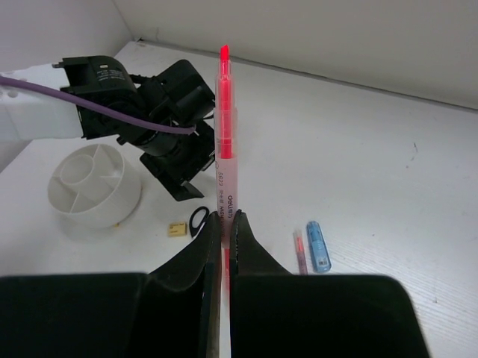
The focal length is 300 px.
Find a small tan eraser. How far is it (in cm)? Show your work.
Pixel: (178, 229)
Edge pixels: (168, 230), (186, 228)
Span in pixels = √((186 - 168)² + (230 - 228)²) = 18 px
Actual span ≈ 3.4 cm
Distance = focal length × actual span / span in pixels = 300 × 3.4 / 18 = 56.7 cm
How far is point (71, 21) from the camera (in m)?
0.76
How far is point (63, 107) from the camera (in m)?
0.28
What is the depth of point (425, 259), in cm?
45.6
